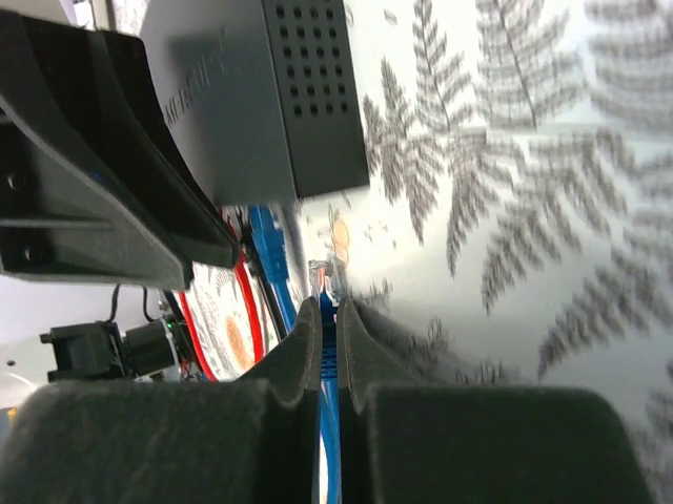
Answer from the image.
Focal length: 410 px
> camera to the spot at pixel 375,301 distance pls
I'd say 13.7 centimeters.
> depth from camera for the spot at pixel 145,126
18.1 centimeters, roughly.
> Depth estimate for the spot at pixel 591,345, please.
Looks like 7.8 centimeters.
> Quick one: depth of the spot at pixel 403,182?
Estimated at 11.2 centimeters.
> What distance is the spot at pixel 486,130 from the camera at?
Approximately 8.6 centimeters.
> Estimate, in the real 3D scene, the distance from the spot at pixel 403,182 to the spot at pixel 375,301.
Approximately 4.4 centimeters.
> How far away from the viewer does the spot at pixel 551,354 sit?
About 8.6 centimeters from the camera.
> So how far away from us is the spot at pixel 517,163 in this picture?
Depth: 8.2 centimeters.
